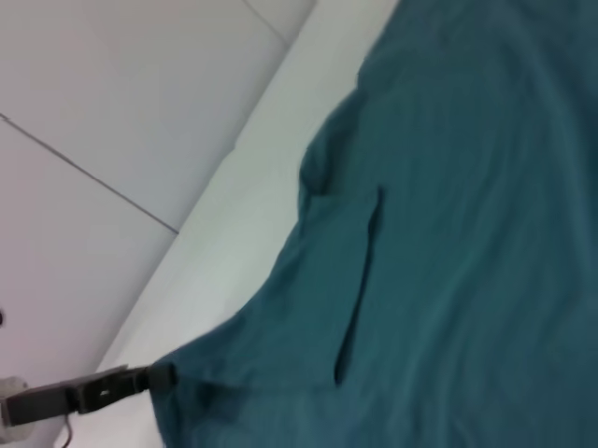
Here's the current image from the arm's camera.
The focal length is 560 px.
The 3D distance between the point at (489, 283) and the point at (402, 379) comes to 8 cm.
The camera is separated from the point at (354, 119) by 61 cm.
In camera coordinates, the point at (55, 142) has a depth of 80 cm.
